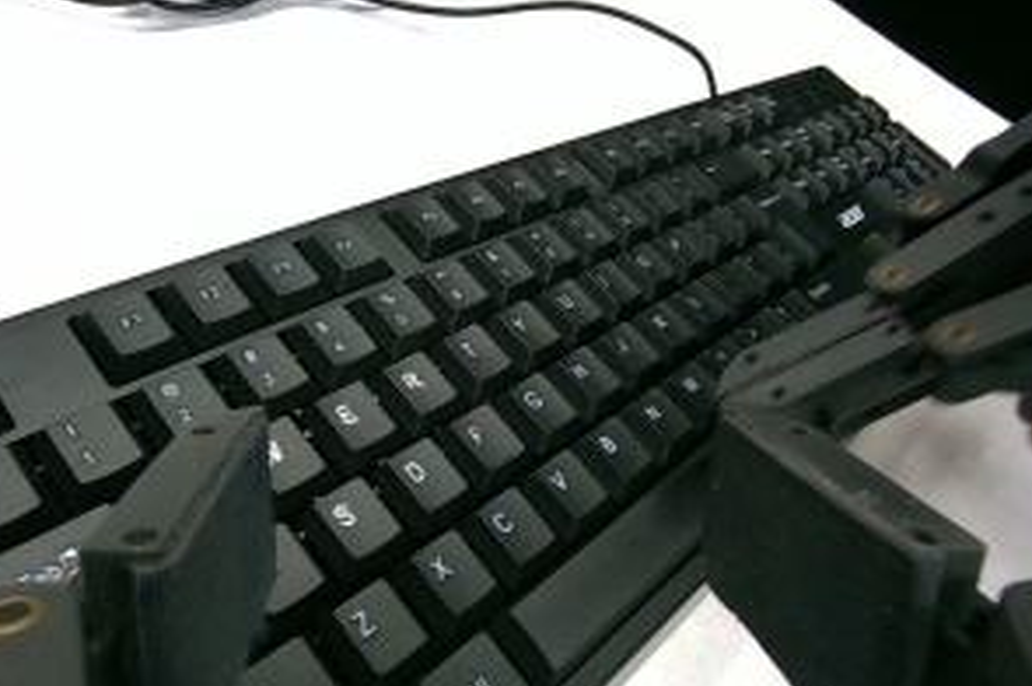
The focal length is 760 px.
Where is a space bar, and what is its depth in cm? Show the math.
Location: (557, 624)
Edges: (588, 547), (639, 600)
Size in the image = √((639 - 588)² + (600 - 547)²) = 74 px
Physical size ≈ 1.5 cm
Depth = focal length × physical size / size in the image = 760 × 1.5 / 74 = 15.4 cm
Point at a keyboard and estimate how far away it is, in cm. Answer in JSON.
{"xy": [477, 334], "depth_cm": 18.6}
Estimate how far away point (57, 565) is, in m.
0.125
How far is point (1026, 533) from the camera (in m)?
0.244
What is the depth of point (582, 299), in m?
0.207
